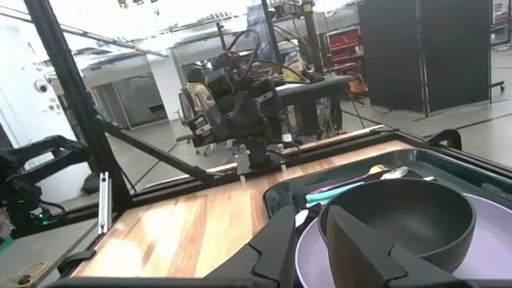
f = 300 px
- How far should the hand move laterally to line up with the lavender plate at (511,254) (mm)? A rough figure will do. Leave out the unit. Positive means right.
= 225
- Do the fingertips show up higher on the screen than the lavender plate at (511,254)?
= yes
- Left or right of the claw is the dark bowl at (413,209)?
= right
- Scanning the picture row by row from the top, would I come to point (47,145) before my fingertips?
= yes
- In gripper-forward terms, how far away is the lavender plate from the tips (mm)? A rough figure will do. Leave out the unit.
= 156
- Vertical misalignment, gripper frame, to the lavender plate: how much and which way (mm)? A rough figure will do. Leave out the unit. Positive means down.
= 136
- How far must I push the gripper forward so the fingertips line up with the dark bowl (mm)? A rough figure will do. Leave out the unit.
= 212
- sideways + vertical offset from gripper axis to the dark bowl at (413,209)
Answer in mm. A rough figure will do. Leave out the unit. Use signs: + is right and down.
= 144, 115
